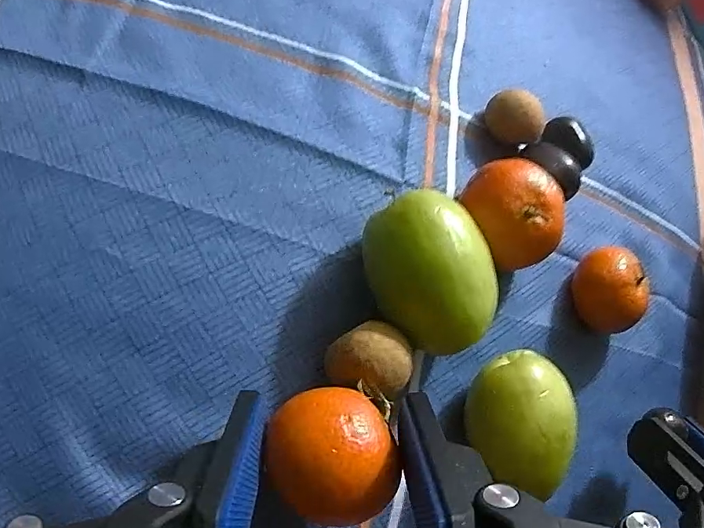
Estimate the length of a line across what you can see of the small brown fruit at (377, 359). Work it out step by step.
Actual size: about 2.5 cm
Edges: (330, 344), (413, 371)
Size in pixels = sqrt((413 - 330)^2 + (371 - 344)^2) = 87 px
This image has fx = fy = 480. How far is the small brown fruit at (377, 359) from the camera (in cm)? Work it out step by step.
Depth = focal length * actual size / size in pixels = 480 * 2.5 / 87 = 13.8 cm
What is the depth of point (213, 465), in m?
0.085
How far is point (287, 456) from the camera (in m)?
0.103
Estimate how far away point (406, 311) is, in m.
0.134
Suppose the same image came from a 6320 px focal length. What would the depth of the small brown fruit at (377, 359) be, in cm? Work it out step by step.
Depth = focal length * actual size / size in pixels = 6320 * 2.5 / 87 = 181.6 cm
